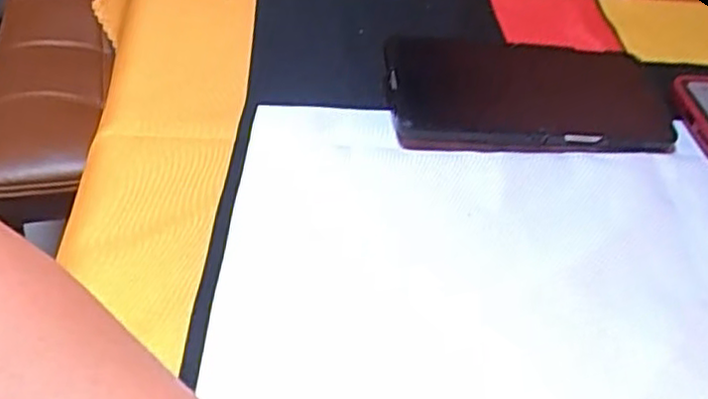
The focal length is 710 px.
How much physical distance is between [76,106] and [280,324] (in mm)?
590

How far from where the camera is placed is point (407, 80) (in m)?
0.400

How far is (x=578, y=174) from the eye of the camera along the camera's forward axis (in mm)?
387

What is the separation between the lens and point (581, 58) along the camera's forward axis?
0.435m

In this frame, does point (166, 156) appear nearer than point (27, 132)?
Yes

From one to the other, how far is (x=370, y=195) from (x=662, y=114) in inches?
7.15

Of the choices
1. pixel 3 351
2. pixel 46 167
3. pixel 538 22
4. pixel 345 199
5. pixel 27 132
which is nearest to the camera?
pixel 3 351

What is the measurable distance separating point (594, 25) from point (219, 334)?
335 mm

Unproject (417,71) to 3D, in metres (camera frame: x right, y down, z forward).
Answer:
(0.036, -0.072, 0.404)

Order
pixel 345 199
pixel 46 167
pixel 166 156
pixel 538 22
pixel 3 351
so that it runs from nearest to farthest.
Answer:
pixel 3 351 → pixel 166 156 → pixel 345 199 → pixel 538 22 → pixel 46 167

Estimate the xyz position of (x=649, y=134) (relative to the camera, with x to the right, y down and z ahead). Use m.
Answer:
(0.170, -0.037, 0.411)

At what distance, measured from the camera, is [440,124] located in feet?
1.264

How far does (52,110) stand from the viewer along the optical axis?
90.2cm

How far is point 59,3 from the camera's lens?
3.369 ft

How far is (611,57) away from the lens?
17.52 inches

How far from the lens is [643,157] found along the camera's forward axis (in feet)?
1.305

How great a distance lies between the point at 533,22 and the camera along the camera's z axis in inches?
19.86

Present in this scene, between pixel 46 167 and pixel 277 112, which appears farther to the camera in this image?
pixel 46 167

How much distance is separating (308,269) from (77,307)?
191 millimetres

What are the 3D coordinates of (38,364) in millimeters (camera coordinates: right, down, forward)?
(-92, 48, 208)

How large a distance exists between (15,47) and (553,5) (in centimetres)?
78.9

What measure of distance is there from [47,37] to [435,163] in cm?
79.3

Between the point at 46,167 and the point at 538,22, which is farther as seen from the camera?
the point at 46,167
